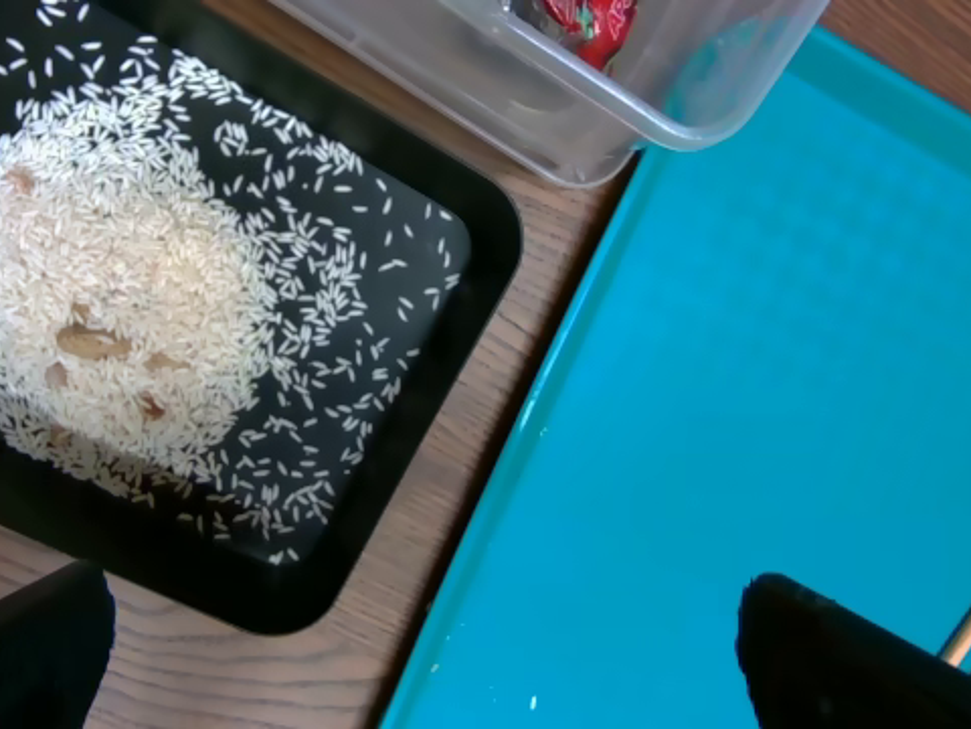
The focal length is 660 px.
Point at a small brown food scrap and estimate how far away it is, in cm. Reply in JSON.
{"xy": [87, 343], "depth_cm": 25.2}
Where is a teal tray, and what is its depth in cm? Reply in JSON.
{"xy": [798, 418], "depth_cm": 30.1}
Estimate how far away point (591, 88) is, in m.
0.17
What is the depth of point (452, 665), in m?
0.29
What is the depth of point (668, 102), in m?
0.27
